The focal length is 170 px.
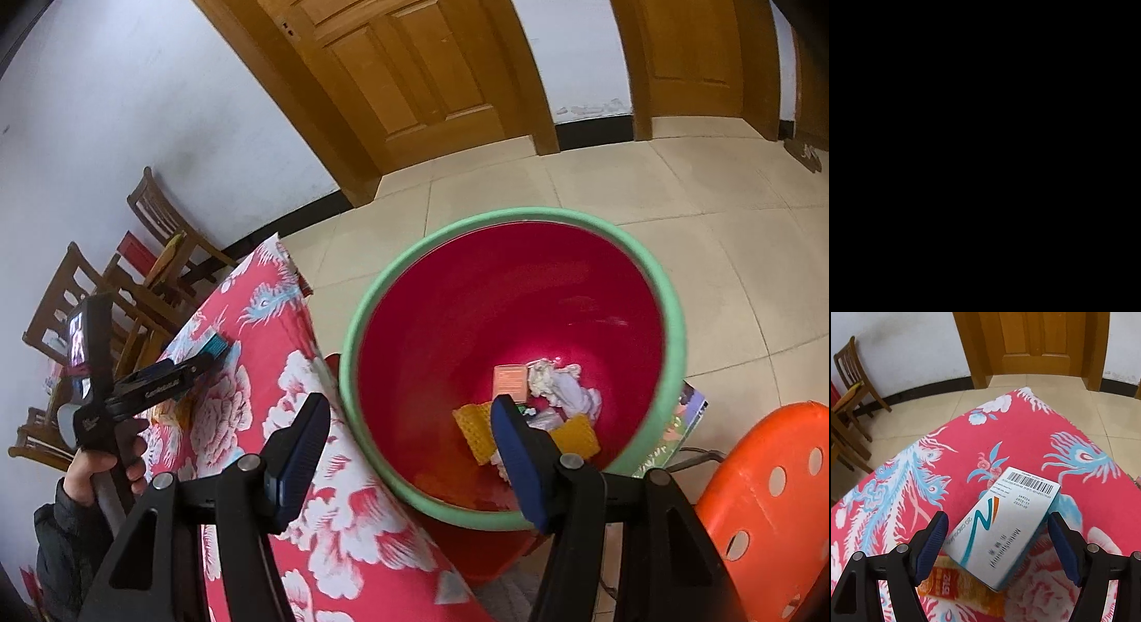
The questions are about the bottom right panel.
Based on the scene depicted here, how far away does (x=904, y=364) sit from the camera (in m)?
1.125

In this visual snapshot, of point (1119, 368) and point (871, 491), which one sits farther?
point (1119, 368)

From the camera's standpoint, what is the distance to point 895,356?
104.5 centimetres

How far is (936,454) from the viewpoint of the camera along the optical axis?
0.202 meters

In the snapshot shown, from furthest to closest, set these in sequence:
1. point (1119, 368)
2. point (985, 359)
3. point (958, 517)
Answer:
point (985, 359) > point (1119, 368) > point (958, 517)

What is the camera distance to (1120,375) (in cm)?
81.3

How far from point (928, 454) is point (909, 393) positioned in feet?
4.995

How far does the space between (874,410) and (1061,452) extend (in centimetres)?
208.9

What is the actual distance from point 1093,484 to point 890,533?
218mm

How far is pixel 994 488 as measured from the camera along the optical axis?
0.425 ft

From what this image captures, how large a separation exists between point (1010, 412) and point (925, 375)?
1343 mm

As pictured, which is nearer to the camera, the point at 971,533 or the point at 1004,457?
the point at 971,533

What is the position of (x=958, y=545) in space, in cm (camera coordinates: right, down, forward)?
(-1.9, 5.2, 10.5)

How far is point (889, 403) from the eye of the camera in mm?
1512

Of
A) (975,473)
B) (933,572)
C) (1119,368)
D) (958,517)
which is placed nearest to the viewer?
(933,572)

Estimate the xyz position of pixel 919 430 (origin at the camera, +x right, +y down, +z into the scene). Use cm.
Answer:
(-49.1, -27.0, 116.6)

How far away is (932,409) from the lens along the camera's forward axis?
1.270 m

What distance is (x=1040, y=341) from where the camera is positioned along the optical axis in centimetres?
98.2

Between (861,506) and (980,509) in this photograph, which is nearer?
(980,509)

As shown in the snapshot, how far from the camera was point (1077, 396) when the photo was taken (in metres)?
1.005

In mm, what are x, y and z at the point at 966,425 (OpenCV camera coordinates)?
(-26, -55, 220)

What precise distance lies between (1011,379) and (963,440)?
4.214 feet

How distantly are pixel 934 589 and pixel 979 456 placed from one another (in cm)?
13.9
